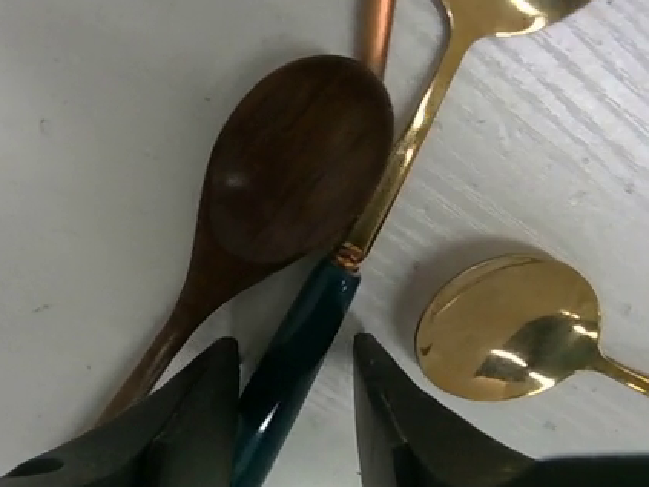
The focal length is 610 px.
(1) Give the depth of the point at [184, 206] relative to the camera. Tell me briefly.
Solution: 0.139 meters, roughly.
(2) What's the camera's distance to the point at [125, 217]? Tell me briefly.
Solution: 0.140 meters or so.
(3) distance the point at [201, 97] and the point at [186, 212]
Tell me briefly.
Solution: About 0.026 meters apart.
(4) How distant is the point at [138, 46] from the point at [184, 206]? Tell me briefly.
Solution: Straight line: 0.035 meters.
